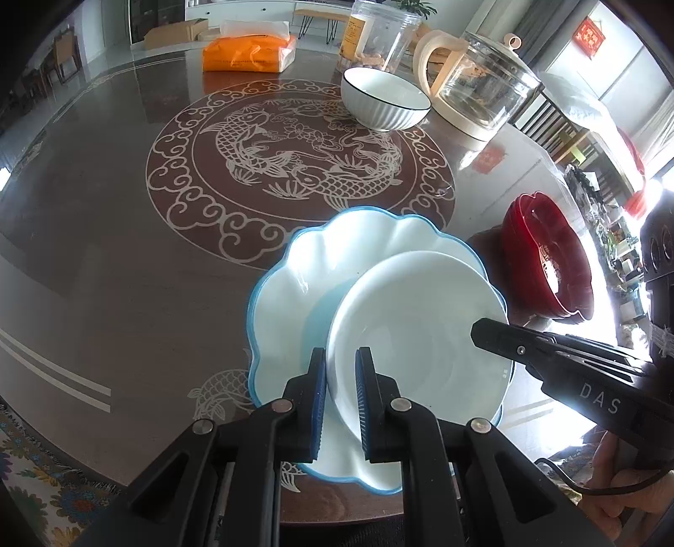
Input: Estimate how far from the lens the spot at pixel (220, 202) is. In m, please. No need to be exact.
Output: The camera is 0.20 metres from the spot at pixel (220, 202).
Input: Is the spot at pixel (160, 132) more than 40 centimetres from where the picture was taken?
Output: no
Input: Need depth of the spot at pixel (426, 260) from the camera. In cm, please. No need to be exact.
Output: Maybe 14 centimetres.
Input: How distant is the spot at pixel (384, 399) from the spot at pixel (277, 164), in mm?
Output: About 225 millimetres apart.
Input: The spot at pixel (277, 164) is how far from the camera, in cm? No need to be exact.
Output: It's about 22 centimetres away.
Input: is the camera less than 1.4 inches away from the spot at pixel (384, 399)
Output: no
